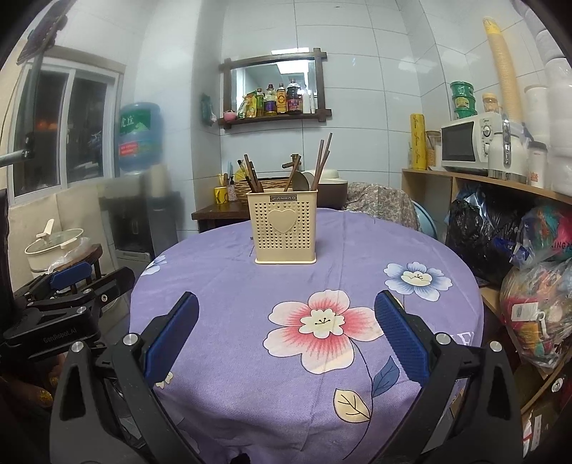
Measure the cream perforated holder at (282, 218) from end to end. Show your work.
Physical size ≈ 15.9 cm
Edges: (282, 189), (282, 263)
Size in the image = 263 - 189 = 74 px
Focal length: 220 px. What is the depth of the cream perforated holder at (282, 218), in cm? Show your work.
Depth = focal length · physical size / size in the image = 220 · 15.9 / 74 = 47.3 cm
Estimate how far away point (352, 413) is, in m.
0.141
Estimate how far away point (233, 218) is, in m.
1.180
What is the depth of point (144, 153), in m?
0.946
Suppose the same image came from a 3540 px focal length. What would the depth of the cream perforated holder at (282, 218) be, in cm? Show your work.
Depth = focal length · physical size / size in the image = 3540 · 15.9 / 74 = 760.6 cm
